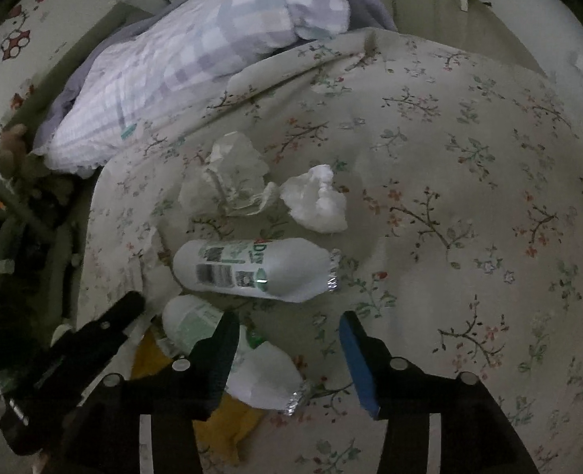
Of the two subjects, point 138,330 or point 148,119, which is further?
point 148,119

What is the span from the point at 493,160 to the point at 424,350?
15.7 cm

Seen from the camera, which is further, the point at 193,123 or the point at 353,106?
the point at 193,123

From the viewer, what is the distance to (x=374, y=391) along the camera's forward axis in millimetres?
63

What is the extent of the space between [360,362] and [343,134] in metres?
0.172

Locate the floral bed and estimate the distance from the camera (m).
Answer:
(469, 172), 0.148 m

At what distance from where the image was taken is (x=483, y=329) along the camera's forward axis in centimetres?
11.1

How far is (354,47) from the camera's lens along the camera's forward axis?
0.179 metres

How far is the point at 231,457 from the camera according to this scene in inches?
4.81

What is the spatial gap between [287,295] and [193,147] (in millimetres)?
210

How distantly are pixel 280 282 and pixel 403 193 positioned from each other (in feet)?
0.344

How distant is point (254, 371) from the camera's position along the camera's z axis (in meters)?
0.115

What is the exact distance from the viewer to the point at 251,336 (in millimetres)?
130

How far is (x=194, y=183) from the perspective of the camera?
0.619 ft

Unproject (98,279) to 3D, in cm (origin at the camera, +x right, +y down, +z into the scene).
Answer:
(-25.3, 5.0, 24.9)

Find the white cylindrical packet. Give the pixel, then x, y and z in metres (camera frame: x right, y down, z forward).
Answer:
(248,269), at (-0.024, 0.018, 0.135)

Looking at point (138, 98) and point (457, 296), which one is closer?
point (457, 296)

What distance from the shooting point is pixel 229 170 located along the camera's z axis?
147 mm

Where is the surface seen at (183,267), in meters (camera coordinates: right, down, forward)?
(-0.074, 0.020, 0.159)
